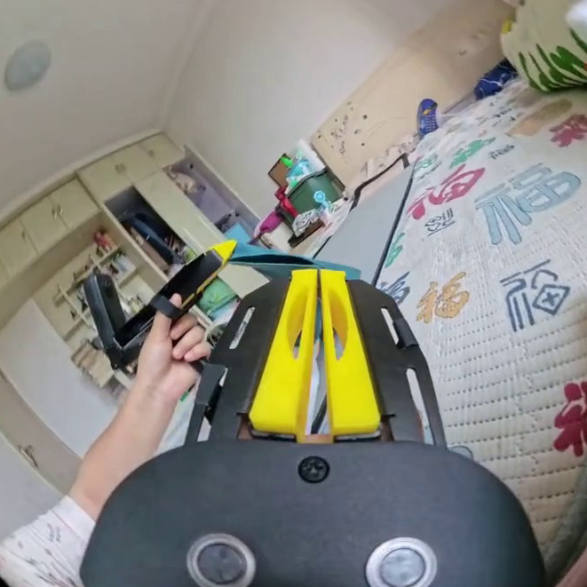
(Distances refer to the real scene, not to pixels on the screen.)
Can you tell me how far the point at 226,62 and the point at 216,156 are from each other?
1.764 m

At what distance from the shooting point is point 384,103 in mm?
2400

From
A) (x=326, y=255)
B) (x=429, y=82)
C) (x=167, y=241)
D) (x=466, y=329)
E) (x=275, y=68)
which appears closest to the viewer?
(x=466, y=329)

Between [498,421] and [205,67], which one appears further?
[205,67]

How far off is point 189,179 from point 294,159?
243.0 centimetres

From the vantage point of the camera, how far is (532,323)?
0.205 m

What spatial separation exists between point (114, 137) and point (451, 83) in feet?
17.550

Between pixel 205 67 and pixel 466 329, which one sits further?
pixel 205 67

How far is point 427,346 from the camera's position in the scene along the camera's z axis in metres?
0.334

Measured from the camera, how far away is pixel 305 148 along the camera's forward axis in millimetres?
3299

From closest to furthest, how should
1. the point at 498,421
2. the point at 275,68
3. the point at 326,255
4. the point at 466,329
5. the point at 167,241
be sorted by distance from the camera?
the point at 498,421
the point at 466,329
the point at 326,255
the point at 275,68
the point at 167,241

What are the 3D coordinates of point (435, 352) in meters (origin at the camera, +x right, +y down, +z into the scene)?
(0.199, 0.085, 0.313)

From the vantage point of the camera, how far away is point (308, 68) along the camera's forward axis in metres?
2.587

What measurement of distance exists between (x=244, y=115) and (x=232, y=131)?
0.413 meters

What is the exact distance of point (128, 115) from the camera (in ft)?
10.634

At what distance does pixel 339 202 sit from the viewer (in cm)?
291.1

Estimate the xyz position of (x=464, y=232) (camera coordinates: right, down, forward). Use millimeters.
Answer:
(368, -130, 453)

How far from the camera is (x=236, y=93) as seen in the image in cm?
323.7

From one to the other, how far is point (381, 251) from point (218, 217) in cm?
470.6

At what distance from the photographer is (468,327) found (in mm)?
290

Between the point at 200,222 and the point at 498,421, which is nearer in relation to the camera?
the point at 498,421

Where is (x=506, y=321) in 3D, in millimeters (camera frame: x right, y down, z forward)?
(265, 38, 242)

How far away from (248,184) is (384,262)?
4.332 metres
